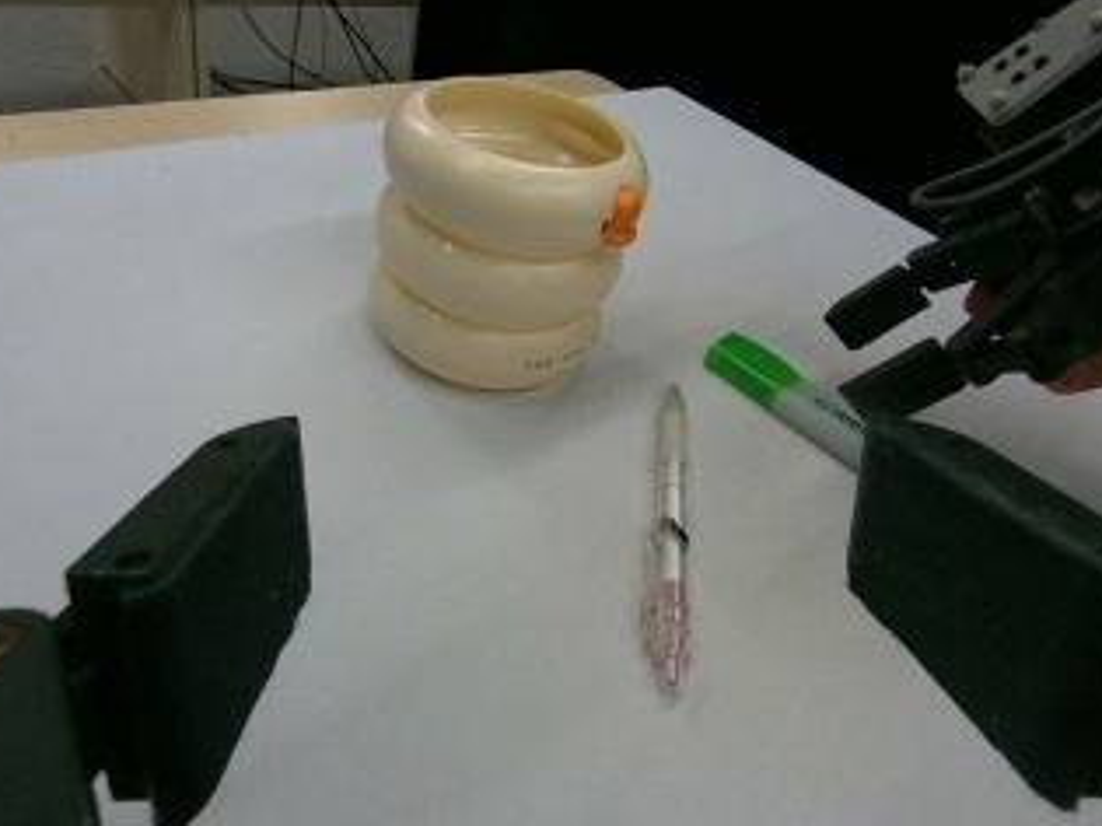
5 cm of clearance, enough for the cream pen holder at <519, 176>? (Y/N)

N

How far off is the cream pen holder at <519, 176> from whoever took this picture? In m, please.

About 0.252 m

